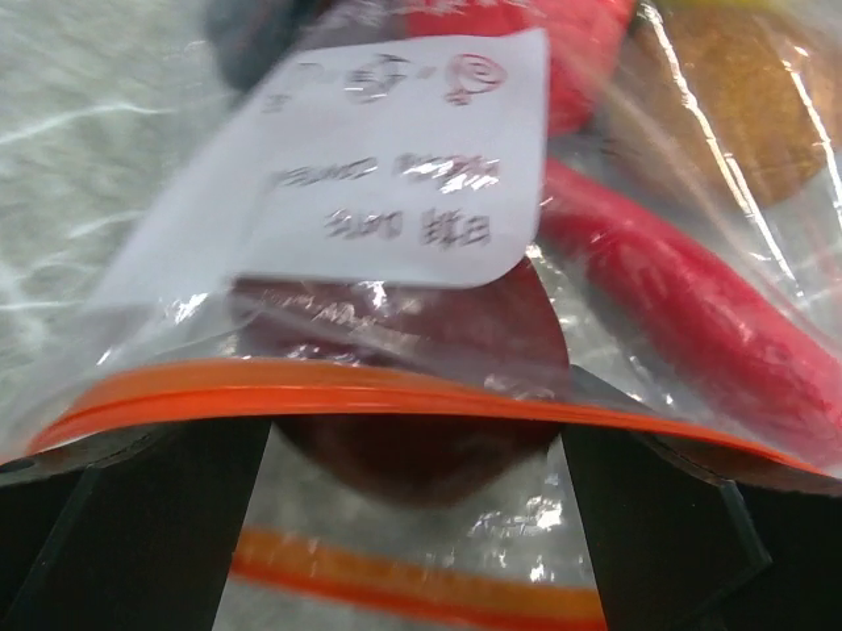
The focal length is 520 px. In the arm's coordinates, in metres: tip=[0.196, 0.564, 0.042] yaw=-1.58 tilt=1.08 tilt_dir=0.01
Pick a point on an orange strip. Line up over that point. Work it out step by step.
Orange strip: pixel (272, 559)
Spot straight below the gripper: (412, 376)
Offset right in the image ≈ -0.045 m
Offset up in the image ≈ -0.055 m
Image right, in the arm's axes = (cos(yaw), sin(yaw)) = (cos(-1.58), sin(-1.58)) = (-0.009, -1.000)
Image up, in the arm's axes = (-sin(yaw), cos(yaw)) = (1.000, -0.009)
Move = offset right × image right + offset up × image up = -0.045 × (-0.009, -1.000) + (-0.055) × (1.000, -0.009) = (-0.055, 0.045) m
Goal = tip + move = (0.196, 0.564) + (-0.055, 0.045) = (0.141, 0.609) m
Length of the move = √((-0.055)² + 0.045²) = 0.071 m
Lined up to begin with (within 0.02 m)? 0.071 ≥ 0.02, so no
